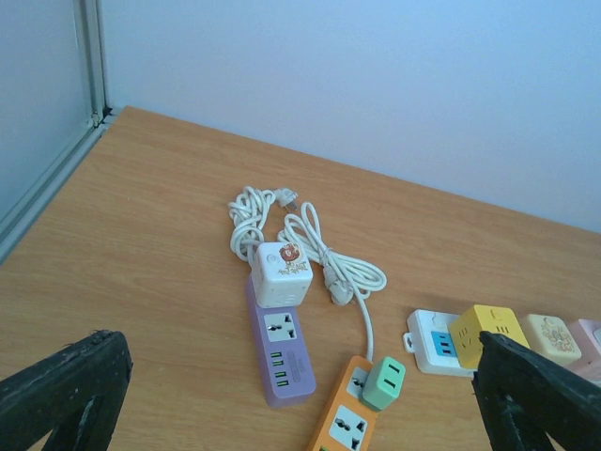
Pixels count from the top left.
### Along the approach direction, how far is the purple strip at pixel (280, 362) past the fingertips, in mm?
221 mm

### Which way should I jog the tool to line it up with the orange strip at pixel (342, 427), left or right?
right

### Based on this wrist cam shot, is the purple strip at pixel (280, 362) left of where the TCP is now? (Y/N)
Y

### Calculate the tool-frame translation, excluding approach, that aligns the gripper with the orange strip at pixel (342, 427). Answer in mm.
42 mm right, 277 mm down

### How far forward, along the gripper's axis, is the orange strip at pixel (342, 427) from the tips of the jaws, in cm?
17.2 cm

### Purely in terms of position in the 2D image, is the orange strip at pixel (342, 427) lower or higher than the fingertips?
lower

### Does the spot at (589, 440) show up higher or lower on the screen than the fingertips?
lower

